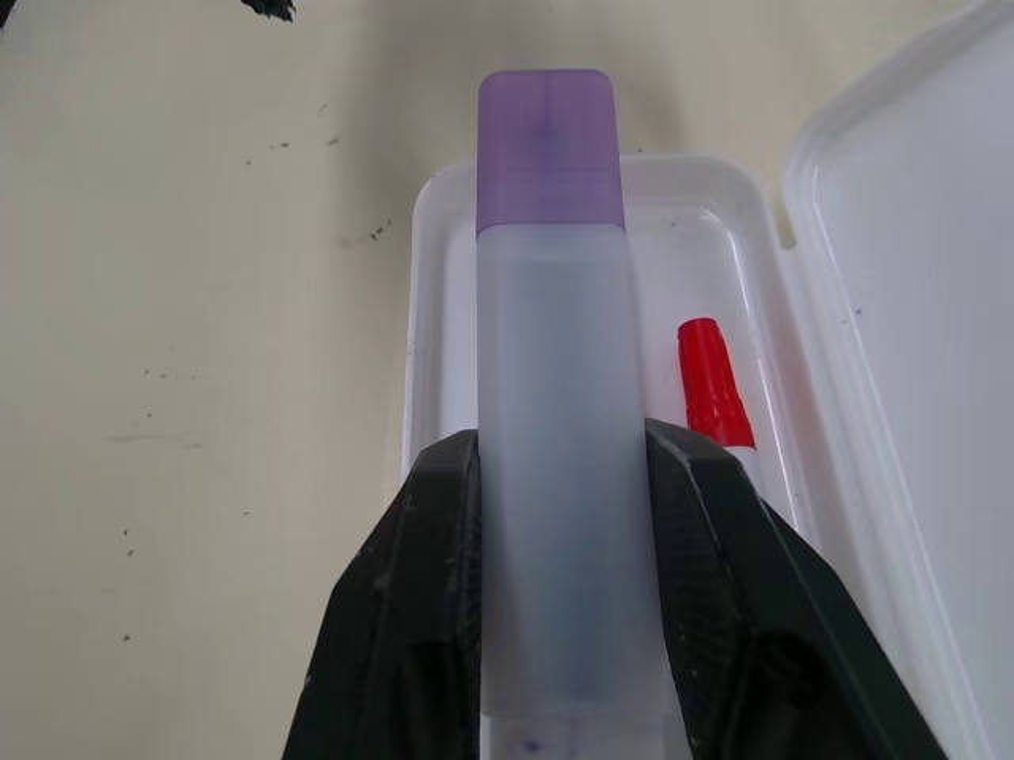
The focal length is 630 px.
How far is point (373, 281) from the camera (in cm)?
21.2
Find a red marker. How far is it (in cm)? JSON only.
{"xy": [716, 412], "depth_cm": 16.1}
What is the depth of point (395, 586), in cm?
6.2
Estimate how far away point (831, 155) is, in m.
0.194
